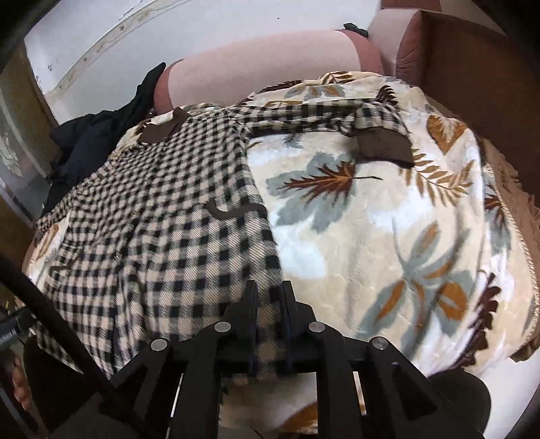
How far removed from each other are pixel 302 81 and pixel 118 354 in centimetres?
75.5

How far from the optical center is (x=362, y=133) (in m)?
0.253

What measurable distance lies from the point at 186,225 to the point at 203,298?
10.9 centimetres

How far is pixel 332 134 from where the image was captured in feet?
1.096

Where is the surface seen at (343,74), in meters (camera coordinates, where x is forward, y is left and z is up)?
(0.464, -0.234, 0.477)

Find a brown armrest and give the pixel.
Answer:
(472, 67)

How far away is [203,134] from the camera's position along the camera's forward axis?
402 millimetres

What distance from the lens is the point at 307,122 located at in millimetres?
342

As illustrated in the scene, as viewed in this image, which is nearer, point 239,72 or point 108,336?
point 108,336

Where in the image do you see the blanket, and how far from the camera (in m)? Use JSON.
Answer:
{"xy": [371, 236], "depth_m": 0.195}

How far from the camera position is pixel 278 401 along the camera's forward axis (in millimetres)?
130

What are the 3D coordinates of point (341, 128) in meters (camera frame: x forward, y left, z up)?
(0.332, -0.137, 0.190)

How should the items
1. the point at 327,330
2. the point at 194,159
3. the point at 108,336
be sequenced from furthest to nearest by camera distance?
the point at 194,159
the point at 108,336
the point at 327,330

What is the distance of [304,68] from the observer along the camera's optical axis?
489 mm

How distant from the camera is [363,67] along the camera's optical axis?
45.7cm

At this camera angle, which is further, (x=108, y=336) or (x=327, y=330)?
(x=108, y=336)

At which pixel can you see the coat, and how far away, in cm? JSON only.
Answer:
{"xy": [152, 236], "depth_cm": 25.9}

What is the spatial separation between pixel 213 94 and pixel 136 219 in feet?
1.687

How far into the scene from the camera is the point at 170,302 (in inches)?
7.56

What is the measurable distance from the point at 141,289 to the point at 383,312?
0.255 m
